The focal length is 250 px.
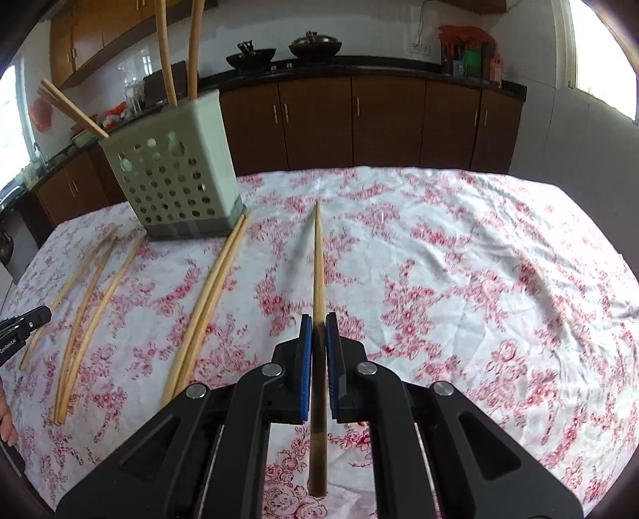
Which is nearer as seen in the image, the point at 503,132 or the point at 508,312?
the point at 508,312

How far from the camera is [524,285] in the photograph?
169 mm

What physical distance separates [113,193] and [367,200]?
202.8 cm

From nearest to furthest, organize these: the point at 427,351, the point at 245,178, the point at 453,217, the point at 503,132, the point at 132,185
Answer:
the point at 427,351 → the point at 132,185 → the point at 453,217 → the point at 245,178 → the point at 503,132

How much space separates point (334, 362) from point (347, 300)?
9.9 centimetres

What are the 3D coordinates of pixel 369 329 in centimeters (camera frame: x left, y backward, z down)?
(-3.4, -16.2, 4.8)

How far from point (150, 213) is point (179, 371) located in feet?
0.596

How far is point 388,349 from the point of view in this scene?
0.149m

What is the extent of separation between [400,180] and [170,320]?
1.036 feet

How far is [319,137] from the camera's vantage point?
1.245 meters

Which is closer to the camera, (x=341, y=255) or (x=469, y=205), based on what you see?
(x=341, y=255)

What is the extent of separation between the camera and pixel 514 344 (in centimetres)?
13.4

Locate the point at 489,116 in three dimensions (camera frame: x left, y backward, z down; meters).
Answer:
(-1.047, -1.052, -0.879)

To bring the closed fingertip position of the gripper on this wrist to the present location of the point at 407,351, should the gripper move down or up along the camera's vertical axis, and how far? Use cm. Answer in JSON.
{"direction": "down", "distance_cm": 2.4}

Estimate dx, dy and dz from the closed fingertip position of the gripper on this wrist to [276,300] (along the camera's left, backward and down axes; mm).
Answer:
(33, -55, -5)

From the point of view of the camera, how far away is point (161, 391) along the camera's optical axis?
0.425 feet

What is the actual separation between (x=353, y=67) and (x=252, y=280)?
1291mm

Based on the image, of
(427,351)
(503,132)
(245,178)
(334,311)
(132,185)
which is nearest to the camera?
(427,351)

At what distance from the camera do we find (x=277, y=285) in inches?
7.70

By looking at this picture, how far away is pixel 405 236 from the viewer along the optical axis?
0.755ft

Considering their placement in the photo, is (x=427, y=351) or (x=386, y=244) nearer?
(x=427, y=351)

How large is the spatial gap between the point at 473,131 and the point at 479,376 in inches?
62.14

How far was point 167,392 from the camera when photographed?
0.423ft

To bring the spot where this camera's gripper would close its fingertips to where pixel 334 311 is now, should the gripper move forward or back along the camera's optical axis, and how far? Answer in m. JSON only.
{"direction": "forward", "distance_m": 0.046}

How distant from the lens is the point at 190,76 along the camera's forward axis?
125 mm

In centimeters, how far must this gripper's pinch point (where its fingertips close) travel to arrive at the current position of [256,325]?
6.2

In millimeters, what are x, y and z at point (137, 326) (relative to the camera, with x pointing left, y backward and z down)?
(160, -168, 59)
